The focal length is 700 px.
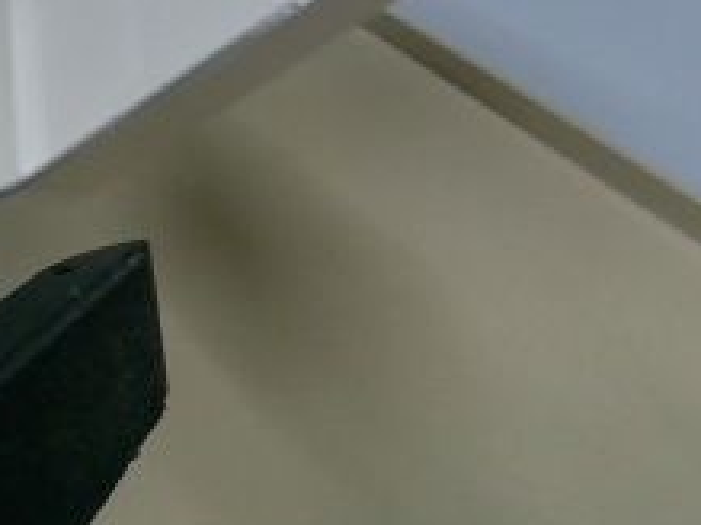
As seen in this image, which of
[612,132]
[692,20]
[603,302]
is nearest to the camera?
[603,302]

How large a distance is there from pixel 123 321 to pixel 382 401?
134 mm

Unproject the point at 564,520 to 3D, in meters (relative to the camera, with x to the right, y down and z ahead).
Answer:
(0.056, 0.068, 0.181)

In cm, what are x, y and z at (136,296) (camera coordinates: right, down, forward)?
(-2.5, 0.4, 8.8)

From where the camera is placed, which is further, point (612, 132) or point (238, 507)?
point (612, 132)

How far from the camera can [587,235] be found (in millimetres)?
236

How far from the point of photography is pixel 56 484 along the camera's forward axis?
7.3 cm

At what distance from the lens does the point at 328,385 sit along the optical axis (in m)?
0.22

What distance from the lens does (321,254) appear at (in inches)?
9.76

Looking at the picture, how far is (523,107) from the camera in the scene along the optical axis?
0.881 feet

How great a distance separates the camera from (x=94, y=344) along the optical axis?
0.08 meters

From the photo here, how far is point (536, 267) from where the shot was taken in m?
0.23

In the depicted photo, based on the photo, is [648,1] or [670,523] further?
[648,1]

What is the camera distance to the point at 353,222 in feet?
0.84

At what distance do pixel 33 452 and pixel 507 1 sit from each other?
0.32 metres

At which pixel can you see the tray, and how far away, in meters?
(433, 366), 0.214 meters

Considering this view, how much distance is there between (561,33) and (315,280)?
175mm

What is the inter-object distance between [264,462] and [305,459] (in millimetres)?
12
